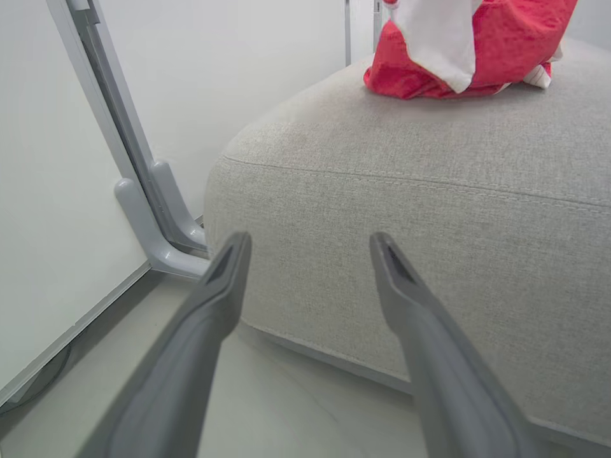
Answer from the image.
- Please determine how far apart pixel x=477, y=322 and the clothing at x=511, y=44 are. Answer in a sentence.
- I'd say 239 millimeters.
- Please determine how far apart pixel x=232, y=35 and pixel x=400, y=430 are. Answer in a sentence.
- I'd say 821 millimeters.
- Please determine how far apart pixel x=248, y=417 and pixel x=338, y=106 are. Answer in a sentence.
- I'd say 423 millimeters.
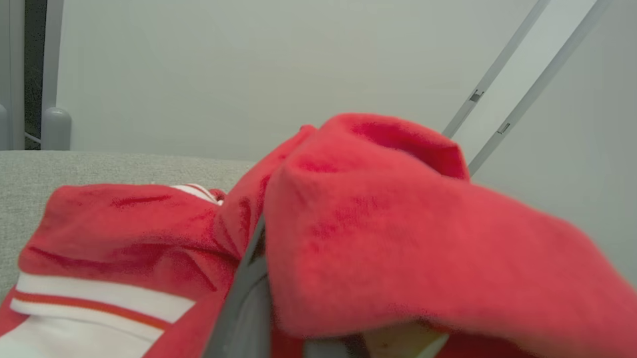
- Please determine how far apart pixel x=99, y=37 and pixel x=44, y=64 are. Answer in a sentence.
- I'd say 85 millimeters.
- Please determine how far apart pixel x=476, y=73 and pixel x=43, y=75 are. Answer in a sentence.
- I'd say 1068 millimeters.
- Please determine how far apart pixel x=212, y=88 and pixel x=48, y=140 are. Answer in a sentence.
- I'd say 278 millimeters.
